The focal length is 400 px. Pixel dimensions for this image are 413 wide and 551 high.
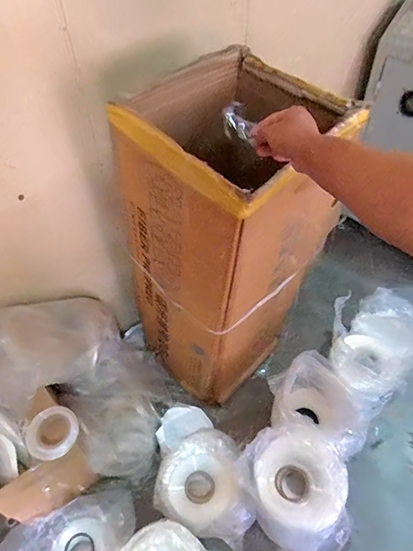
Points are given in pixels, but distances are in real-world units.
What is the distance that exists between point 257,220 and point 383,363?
689 mm

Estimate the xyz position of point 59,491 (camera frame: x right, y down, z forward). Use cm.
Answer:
(-46.4, 68.4, 125.6)

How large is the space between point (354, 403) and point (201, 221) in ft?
2.911

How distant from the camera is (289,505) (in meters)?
1.102

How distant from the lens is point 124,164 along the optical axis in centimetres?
97.8

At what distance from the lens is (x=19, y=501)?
1.185 m

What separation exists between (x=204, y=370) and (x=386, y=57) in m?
1.828

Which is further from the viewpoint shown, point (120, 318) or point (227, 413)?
point (120, 318)

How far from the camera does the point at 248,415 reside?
160.9cm

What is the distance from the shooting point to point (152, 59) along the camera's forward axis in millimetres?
1783

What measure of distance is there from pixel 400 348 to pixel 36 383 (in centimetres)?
126.9

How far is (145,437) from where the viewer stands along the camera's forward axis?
1421 mm

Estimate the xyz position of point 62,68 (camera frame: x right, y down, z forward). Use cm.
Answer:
(-38.9, -56.0, 107.5)

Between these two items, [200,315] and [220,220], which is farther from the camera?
[200,315]

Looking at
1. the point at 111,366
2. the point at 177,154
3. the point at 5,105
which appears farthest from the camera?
the point at 111,366

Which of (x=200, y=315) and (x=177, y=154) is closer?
(x=177, y=154)

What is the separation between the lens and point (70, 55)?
1049 mm

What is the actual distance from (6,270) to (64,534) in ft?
2.927

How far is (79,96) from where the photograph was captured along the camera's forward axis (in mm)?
1138

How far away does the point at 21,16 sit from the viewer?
98.1cm

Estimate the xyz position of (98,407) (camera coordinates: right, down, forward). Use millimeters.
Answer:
(-386, 472, 1416)

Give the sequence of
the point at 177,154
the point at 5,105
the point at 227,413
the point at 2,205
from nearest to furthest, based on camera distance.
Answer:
1. the point at 177,154
2. the point at 5,105
3. the point at 2,205
4. the point at 227,413

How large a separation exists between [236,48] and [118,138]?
43.9cm
